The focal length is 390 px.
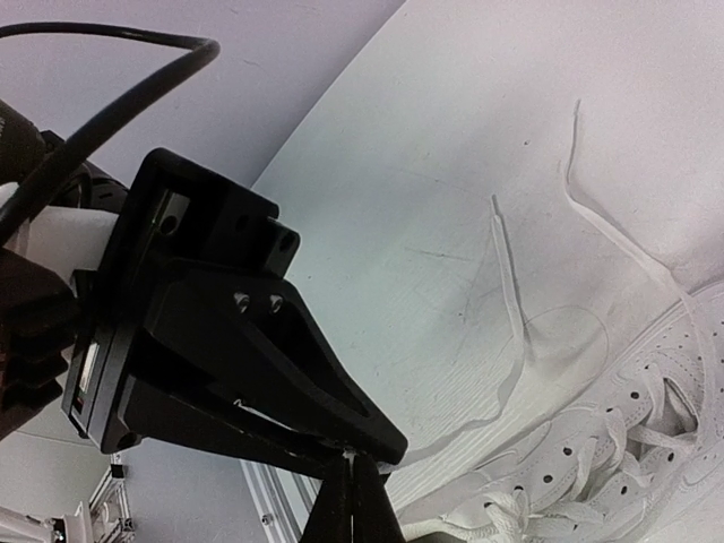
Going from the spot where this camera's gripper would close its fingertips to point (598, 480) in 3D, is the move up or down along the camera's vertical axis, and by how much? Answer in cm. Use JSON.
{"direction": "down", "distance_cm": 3.2}

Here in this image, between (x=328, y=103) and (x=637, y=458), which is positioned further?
(x=328, y=103)

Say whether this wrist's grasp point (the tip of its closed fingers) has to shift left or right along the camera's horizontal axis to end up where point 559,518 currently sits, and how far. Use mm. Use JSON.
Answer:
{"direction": "right", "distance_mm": 78}

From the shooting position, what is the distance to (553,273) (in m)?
0.25

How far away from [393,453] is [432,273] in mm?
227

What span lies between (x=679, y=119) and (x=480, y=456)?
28.6 centimetres

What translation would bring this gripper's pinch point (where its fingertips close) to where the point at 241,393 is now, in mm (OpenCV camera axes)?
(-32, -20, 2)

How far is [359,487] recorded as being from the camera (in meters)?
0.08

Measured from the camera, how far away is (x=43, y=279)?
6.1 centimetres

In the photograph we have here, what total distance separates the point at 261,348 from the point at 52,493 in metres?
1.85

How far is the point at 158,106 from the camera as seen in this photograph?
0.49 meters

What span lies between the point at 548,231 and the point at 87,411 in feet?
0.94

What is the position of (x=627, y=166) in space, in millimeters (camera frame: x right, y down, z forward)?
(196, -76, 226)

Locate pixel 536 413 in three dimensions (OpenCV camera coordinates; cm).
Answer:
(11.9, 9.2, 22.4)

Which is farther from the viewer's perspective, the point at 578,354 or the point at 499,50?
the point at 499,50

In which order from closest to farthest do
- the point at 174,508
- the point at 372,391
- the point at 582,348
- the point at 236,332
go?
the point at 236,332, the point at 582,348, the point at 372,391, the point at 174,508

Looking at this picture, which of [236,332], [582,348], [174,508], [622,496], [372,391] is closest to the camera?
[236,332]

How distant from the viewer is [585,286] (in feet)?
0.75

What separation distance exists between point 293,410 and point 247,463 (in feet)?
1.12

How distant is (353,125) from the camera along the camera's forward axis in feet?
1.52

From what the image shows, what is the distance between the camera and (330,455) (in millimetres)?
100

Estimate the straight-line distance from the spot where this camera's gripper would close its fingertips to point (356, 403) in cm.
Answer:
2.4

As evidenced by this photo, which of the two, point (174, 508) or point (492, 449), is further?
point (174, 508)

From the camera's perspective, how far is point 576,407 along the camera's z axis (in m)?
0.16

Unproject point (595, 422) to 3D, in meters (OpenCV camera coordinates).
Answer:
(0.103, 0.064, 0.137)

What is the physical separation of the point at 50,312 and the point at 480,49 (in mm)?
433

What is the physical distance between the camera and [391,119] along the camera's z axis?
0.42 metres
